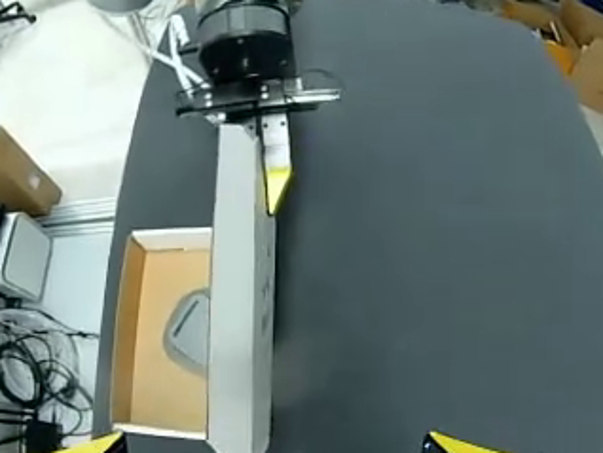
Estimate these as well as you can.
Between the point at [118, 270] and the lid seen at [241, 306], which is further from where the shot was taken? The point at [118, 270].
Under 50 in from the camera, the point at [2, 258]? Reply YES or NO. YES.
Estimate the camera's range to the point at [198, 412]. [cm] 34.0 cm.
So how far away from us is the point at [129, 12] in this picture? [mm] 406 mm.
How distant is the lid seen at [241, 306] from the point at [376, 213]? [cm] 27.3 cm.
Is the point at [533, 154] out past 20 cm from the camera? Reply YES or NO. YES.
